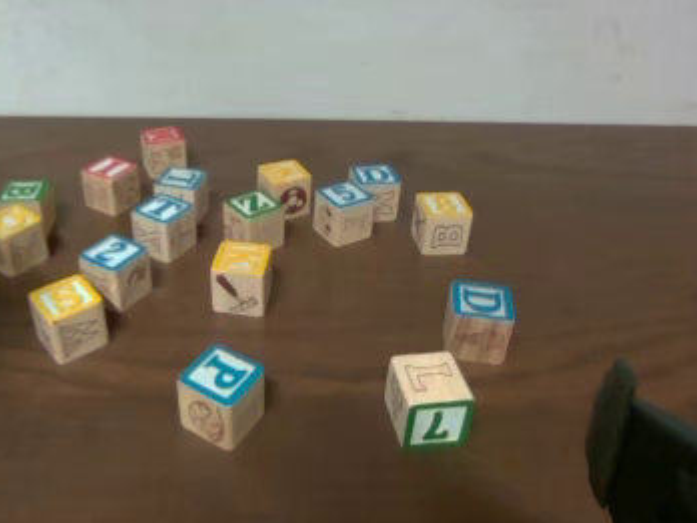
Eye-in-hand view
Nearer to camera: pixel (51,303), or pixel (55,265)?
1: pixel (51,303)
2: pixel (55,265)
1

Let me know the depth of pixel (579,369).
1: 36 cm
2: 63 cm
1

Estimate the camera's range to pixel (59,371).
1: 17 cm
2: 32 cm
2

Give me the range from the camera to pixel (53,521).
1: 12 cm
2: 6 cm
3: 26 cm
3

